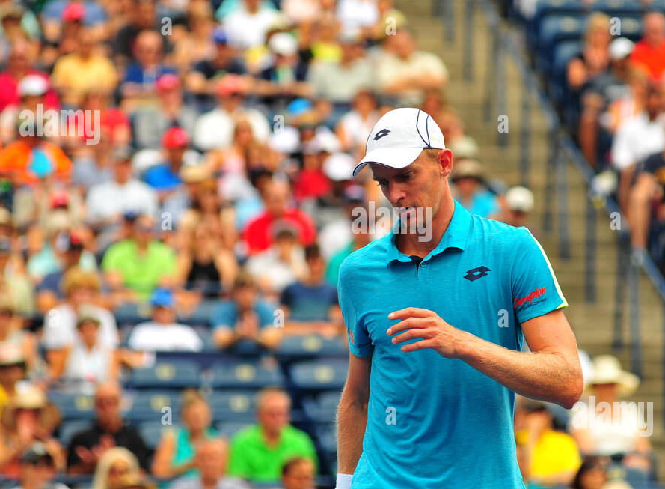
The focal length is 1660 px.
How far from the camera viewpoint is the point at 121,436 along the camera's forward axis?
998 centimetres

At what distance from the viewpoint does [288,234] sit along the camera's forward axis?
11.9 m

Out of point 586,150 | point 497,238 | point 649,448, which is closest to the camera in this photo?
point 497,238

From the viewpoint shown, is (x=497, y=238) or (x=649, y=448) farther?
(x=649, y=448)

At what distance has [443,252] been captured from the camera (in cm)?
456

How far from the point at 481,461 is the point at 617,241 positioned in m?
9.22

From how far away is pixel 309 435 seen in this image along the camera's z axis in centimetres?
1052

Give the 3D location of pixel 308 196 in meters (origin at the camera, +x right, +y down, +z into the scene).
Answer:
(-0.18, -0.37, 12.73)

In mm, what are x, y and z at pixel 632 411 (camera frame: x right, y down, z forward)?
(2081, 1158, 11464)

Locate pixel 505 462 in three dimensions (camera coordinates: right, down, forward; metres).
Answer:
(0.48, 0.60, 4.56)

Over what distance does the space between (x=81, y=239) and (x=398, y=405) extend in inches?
286

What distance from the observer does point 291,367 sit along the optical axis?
36.2 ft

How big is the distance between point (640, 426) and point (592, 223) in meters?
2.29

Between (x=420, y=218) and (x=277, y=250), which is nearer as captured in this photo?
(x=420, y=218)

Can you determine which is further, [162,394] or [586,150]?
[586,150]

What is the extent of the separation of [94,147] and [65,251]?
1428 mm

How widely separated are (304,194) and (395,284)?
818 centimetres

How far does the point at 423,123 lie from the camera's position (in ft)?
14.9

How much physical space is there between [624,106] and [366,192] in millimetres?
2635

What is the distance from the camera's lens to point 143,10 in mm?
14364

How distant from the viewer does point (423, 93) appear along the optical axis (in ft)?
46.4

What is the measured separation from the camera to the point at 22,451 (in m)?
9.79

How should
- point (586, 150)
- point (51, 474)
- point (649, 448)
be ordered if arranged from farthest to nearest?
point (586, 150) > point (649, 448) > point (51, 474)
